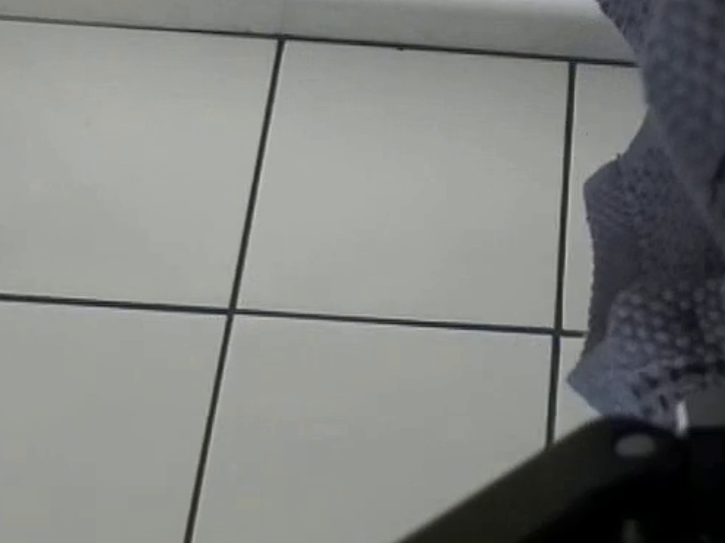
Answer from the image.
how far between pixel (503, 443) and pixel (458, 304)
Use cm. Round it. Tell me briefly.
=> Looks like 10cm.
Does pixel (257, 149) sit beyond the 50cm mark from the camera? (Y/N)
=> Y
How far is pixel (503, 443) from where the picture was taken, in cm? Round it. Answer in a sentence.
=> I'd say 64cm.
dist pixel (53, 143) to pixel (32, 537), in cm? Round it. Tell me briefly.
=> About 26cm.
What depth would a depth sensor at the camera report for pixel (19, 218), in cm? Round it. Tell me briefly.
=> Roughly 75cm.
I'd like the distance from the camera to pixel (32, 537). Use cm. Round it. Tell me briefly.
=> Depth: 67cm.
